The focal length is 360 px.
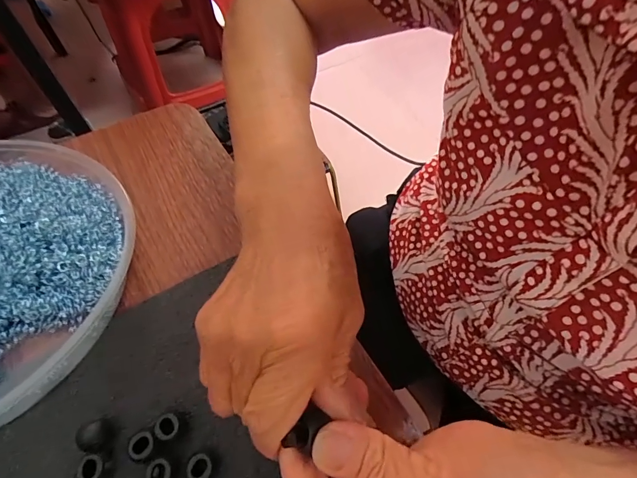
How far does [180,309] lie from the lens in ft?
0.831

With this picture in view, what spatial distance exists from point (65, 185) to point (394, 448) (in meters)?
0.290

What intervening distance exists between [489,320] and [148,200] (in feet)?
0.966

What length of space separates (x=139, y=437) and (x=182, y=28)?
50.41 inches

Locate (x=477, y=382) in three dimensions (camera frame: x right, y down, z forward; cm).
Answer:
(13.1, 11.8, 29.8)

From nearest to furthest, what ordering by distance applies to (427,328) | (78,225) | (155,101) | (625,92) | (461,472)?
(461,472) < (625,92) < (78,225) < (427,328) < (155,101)

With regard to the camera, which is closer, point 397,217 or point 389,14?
point 389,14

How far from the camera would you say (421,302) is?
32.6 cm

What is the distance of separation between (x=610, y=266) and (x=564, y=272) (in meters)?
0.021

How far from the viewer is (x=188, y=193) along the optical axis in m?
0.321

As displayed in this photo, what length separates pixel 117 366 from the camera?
235mm

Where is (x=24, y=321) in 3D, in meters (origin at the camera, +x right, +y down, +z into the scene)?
(-0.196, 0.055, 0.241)

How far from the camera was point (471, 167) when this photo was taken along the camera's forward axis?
9.25 inches

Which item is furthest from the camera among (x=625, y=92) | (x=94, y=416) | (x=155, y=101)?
(x=155, y=101)

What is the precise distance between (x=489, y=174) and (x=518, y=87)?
0.051 meters

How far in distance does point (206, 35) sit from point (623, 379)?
131.4 cm

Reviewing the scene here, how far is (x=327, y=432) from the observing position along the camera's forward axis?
0.494 feet

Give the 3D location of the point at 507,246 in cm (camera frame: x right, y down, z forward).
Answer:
(12.2, 0.5, 23.3)

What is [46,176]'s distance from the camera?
0.919 ft

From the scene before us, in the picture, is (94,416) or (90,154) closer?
(94,416)

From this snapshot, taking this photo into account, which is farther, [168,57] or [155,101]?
[168,57]

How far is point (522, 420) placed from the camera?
29.3 centimetres

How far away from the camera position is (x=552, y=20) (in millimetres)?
175
